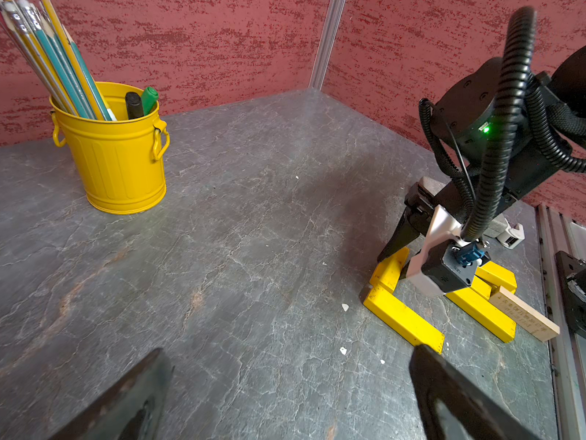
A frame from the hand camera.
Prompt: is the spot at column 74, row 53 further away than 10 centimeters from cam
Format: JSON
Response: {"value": true}

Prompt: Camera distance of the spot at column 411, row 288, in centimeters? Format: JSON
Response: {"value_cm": 34.7}

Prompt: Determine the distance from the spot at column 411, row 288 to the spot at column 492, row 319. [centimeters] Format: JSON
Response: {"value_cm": 10.4}

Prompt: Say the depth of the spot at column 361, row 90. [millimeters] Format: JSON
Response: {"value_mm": 800}

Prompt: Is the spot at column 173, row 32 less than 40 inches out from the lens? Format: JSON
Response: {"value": true}

